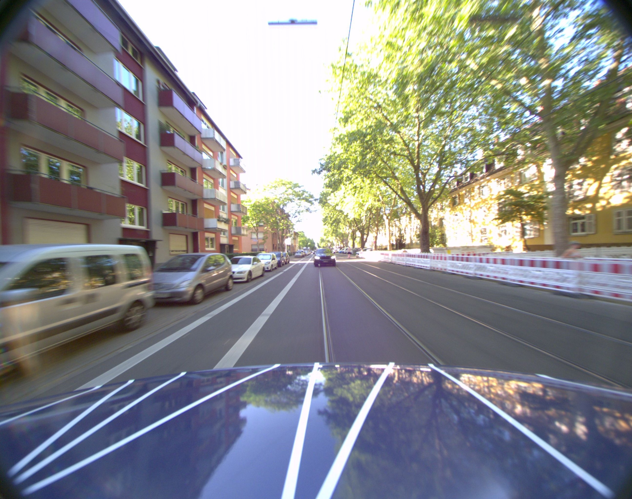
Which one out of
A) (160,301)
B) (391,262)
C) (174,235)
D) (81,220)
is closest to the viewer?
(160,301)

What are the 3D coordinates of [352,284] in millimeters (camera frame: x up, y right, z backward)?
(-1521, 1676, -10410)

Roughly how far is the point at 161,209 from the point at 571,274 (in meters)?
20.7

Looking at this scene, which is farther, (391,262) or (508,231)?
(508,231)

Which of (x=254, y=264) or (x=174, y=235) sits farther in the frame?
(x=174, y=235)

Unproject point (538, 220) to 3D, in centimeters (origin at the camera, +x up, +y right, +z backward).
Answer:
(300, 2128, -2129)

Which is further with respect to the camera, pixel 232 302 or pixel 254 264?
pixel 254 264

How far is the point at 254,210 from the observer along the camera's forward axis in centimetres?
3961

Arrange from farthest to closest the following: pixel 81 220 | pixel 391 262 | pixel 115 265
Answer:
1. pixel 391 262
2. pixel 81 220
3. pixel 115 265

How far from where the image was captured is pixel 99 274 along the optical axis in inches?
155

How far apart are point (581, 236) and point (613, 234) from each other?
2.08 meters

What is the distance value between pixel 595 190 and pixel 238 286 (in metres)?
27.8

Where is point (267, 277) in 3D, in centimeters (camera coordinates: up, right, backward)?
(-170, -333, -1490)

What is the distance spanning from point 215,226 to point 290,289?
13821 millimetres

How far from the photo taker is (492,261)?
30.9ft

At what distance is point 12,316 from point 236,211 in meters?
25.6

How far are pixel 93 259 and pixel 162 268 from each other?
369 cm

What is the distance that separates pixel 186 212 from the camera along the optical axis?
724 inches

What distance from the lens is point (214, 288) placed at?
25.9ft

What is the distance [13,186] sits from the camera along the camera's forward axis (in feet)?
24.6

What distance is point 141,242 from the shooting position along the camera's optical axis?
43.5 feet

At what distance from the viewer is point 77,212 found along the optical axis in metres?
9.06

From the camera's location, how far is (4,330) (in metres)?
2.64
